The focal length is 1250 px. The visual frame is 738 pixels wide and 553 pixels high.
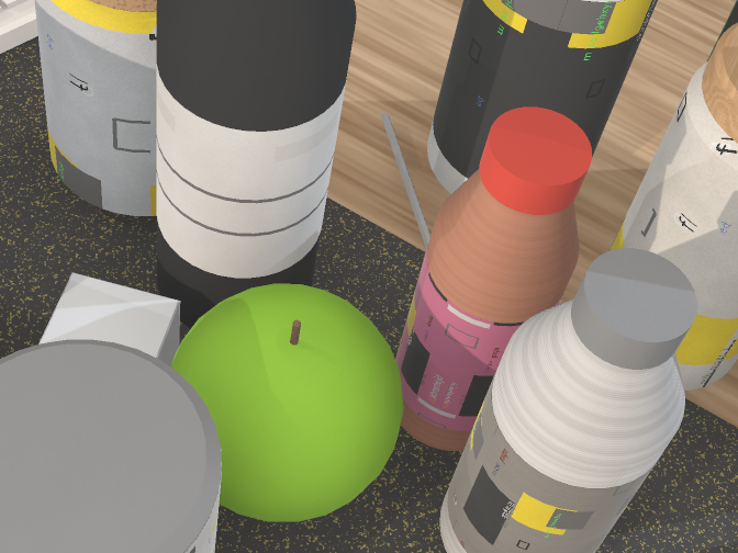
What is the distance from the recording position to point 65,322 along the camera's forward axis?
425 mm

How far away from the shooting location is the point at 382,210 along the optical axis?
1.697ft

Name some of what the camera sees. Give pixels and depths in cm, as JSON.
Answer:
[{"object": "bottle", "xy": [490, 269], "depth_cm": 37.0}]

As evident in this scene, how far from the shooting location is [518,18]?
443 mm

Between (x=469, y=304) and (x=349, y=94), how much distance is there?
0.197 metres

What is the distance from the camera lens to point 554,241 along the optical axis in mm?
367

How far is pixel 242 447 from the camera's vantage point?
376 millimetres

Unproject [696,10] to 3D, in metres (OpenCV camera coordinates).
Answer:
(0.163, -0.132, 0.621)

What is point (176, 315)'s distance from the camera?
0.436 m

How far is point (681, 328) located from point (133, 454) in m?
0.142

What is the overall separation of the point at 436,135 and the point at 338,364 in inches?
6.61

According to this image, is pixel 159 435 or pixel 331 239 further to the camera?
pixel 331 239

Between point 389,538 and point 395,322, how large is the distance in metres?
0.090

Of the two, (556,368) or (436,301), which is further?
(436,301)

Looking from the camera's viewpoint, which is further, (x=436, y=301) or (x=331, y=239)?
(x=331, y=239)

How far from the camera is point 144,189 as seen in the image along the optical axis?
475mm

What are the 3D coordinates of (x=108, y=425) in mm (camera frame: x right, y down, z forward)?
(-66, 38, 316)

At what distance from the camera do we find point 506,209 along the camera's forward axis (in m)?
0.359
